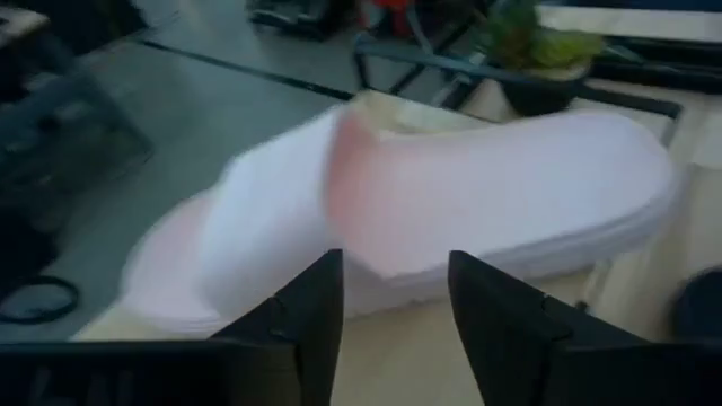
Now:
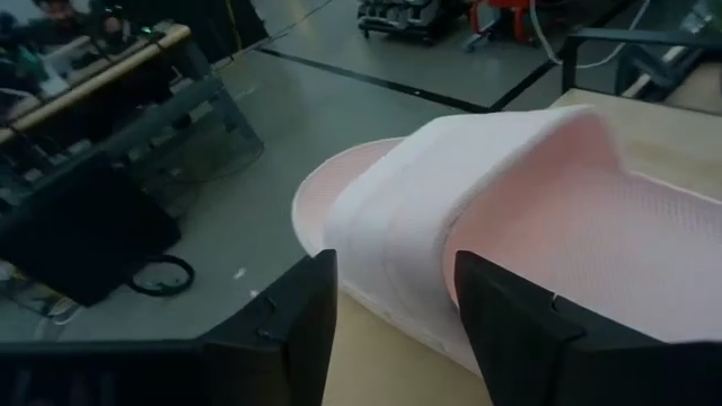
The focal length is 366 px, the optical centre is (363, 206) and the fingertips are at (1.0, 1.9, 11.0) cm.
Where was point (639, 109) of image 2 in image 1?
[399, 102]
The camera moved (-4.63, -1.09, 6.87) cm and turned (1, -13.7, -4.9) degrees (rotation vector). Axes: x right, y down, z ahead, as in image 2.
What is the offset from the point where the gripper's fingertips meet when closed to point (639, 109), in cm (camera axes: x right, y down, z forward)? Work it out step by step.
In image 1: (399, 102)
Lens distortion: small
Without the rotation = (399, 102) rotated by (-1, 13.7, 4.9) degrees = (500, 111)
Disparity in x = 500 - 639 = -139 px
Pixels from centre = 500 - 363 = 137 px
Depth = (focal length · move right - pixels from centre · move ahead) / disparity = (366 · (-4.63) - 137 · 6.87) / (-139) = (-1694.58 - 941.19) / (-139) = -2635.77 / (-139) = 19.0 cm
Right of the camera = (x - centre x) · depth / focal length = (639 - 363) · 19.0 / 366 = 14.3 cm
Down from the camera = (y - centre y) · depth / focal length = (109 - 206) · 19.0 / 366 = -5.0 cm
Offset = (right, down, depth) - fingertips = (14.3, -5.0, 19.0) - (1.0, 1.9, 11.0) = (13.3, -6.9, 8.0) cm
Between the fingers? no
